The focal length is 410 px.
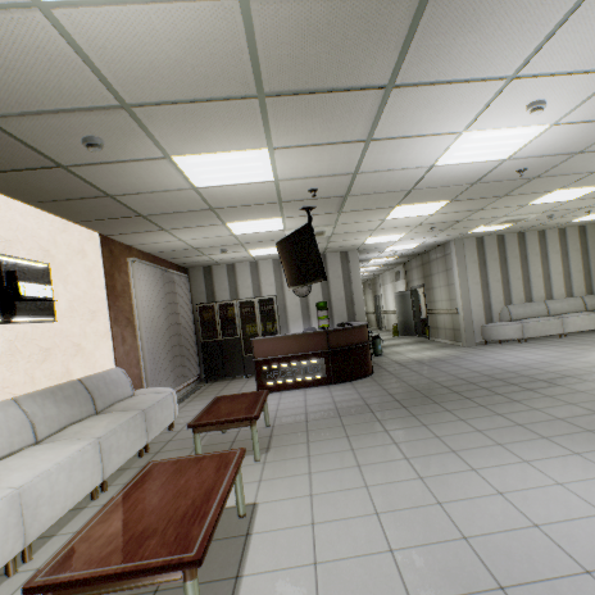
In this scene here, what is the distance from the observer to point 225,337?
38.0 ft

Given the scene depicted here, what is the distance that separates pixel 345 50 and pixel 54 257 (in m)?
4.72

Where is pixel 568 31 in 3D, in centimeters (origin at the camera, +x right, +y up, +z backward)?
(184, 180, -268)

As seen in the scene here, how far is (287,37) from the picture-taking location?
258 cm

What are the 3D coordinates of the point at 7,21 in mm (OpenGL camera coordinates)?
(-1480, 1418, -2320)

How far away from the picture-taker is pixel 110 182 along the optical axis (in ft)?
15.7

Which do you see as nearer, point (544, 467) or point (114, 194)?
point (544, 467)

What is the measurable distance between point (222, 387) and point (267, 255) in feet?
12.2

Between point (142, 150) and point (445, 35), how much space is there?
2.77 meters

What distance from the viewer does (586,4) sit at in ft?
7.99

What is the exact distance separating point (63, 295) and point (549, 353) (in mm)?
9625

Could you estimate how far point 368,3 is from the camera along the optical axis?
2.33m

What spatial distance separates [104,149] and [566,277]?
13020 millimetres

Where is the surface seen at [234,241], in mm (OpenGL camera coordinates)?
(-1300, 1164, -8914)

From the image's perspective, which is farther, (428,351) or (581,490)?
(428,351)

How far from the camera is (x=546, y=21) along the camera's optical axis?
8.41 feet

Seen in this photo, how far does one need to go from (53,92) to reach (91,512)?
354 cm

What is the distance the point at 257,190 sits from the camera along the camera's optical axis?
554 cm

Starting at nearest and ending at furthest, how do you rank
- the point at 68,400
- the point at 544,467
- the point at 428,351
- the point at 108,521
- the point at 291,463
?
the point at 108,521
the point at 544,467
the point at 291,463
the point at 68,400
the point at 428,351

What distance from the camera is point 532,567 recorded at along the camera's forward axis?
219 cm

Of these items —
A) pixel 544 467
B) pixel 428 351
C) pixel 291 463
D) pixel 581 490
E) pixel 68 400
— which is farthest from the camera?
pixel 428 351

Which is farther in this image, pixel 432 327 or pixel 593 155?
pixel 432 327

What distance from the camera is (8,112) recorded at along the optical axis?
3193 millimetres
